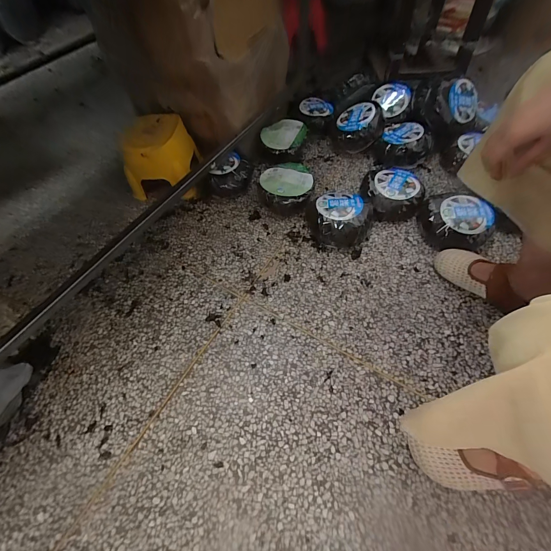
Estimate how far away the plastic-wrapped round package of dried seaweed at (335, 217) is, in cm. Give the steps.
Opposite edges: (306, 217), (372, 217)
Physical span ≈ 18.0 cm
Span in pixels = 372 − 306 = 66 px
Focal length ≈ 290 px
Depth = focal length × physical span / span in pixels = 290 × 18.0 / 66 = 79.1 cm
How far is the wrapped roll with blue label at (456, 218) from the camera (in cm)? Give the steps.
Opposite edges: (416, 219), (495, 219)
Physical span ≈ 20.7 cm
Span in pixels = 495 − 416 = 79 px
Depth = focal length × physical span / span in pixels = 290 × 20.7 / 79 = 76.0 cm
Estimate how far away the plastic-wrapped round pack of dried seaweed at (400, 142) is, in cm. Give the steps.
Opposite edges: (376, 144), (432, 144)
Physical span ≈ 18.3 cm
Span in pixels = 432 − 376 = 56 px
Depth = focal length × physical span / span in pixels = 290 × 18.3 / 56 = 94.8 cm
